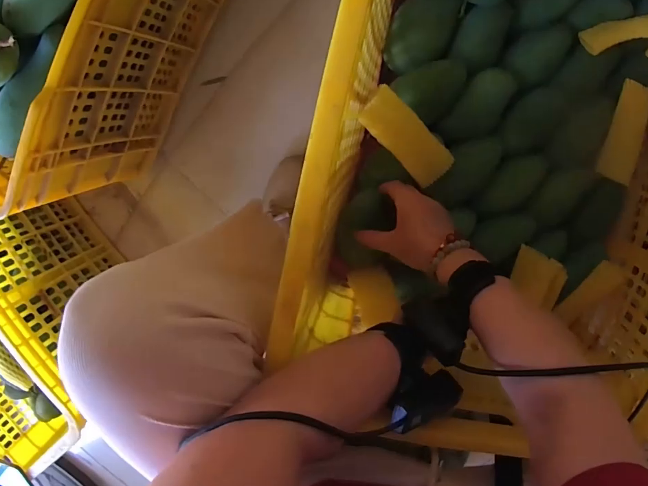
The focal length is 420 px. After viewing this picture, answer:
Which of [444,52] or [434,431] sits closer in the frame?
[434,431]

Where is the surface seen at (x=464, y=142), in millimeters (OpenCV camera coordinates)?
(173, -122, 488)

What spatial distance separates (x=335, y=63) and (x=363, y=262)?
357 millimetres

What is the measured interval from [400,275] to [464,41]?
12.04 inches

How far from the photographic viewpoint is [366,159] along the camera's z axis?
0.547 meters

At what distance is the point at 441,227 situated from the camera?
0.440 meters

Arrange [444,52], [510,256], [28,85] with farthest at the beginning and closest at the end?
[510,256] → [444,52] → [28,85]

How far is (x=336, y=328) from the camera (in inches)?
19.00

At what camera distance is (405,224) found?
1.450ft

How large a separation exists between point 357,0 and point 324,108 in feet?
0.254

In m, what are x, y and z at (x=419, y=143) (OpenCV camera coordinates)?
(0.108, -0.111, 0.458)

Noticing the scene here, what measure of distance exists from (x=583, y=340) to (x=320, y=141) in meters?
0.482

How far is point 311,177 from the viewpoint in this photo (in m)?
0.285

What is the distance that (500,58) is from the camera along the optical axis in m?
0.448

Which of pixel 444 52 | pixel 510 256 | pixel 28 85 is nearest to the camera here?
pixel 28 85

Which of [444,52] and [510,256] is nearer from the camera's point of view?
[444,52]

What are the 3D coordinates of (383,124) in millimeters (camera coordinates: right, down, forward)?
(64, -126, 438)

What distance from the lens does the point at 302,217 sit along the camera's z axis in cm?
29.6

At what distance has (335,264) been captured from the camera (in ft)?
1.945

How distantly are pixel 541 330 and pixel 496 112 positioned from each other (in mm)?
304

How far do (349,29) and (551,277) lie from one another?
399 mm

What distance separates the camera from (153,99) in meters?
0.530
